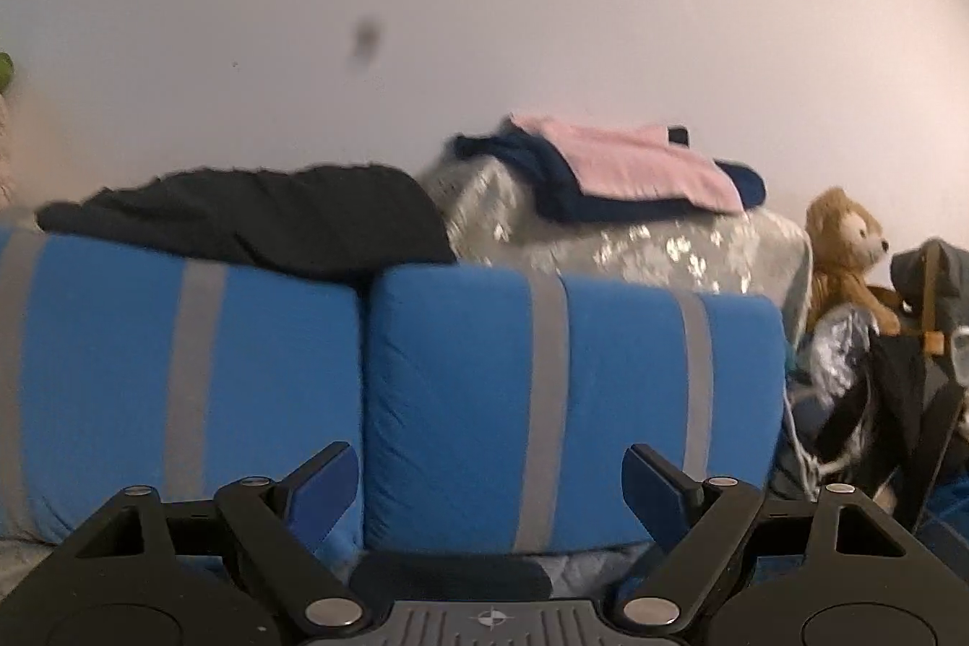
Sliding the garment at (333, 225) over to the striped cushion at (509, 388) would move it in the image in this vertical direction: down.
Left/right direction to push the striped cushion at (509, 388) to the garment at (333, 225): left.
